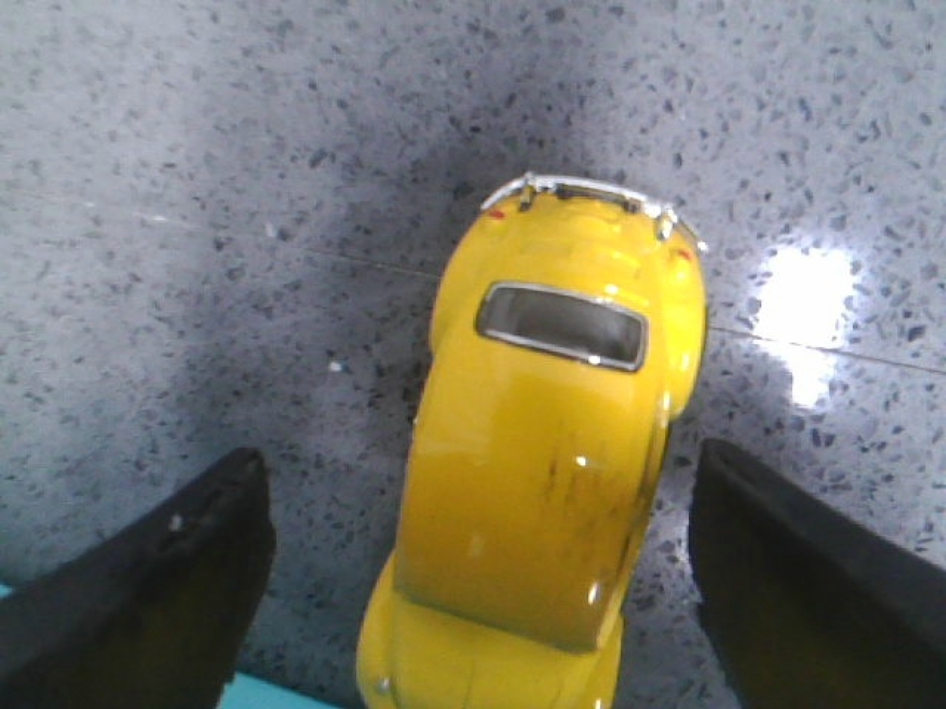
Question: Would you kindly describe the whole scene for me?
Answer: A shiny yellow toy car with a rounded body and silver trim rests on a grey speckled surface crossed by a thin dark line. Two dark, out-of-focus gripper fingers reach in from the lower left and lower right. A bit of something teal shows at the lower left, and a bright reflection shines on the surface to the right.

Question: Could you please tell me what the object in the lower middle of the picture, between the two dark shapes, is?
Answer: It is a yellow toy car.

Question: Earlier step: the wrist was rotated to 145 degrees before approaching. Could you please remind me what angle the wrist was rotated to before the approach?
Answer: The wrist was rotated to 145 degrees.

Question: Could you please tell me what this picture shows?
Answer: A yellow toy car sits on a grey speckled surface between two dark, blurry gripper fingers.

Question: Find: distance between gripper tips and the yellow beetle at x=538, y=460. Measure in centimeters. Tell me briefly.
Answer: roughly 2.1 cm

